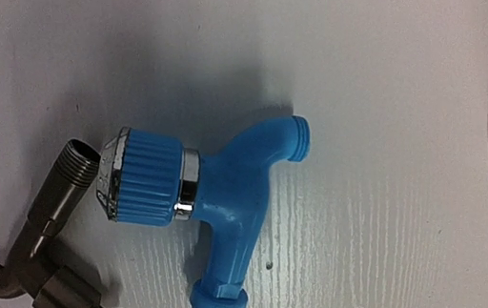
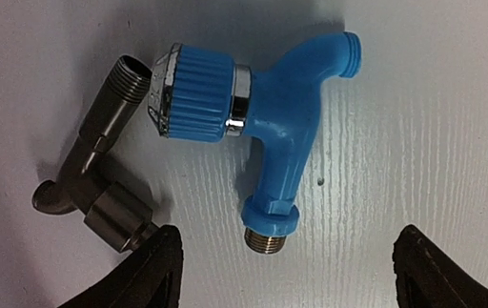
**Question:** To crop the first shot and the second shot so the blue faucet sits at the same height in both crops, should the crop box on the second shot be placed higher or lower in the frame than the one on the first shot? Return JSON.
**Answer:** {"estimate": "higher"}

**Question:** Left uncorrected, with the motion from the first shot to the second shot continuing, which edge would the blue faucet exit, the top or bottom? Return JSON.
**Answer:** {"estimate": "top"}

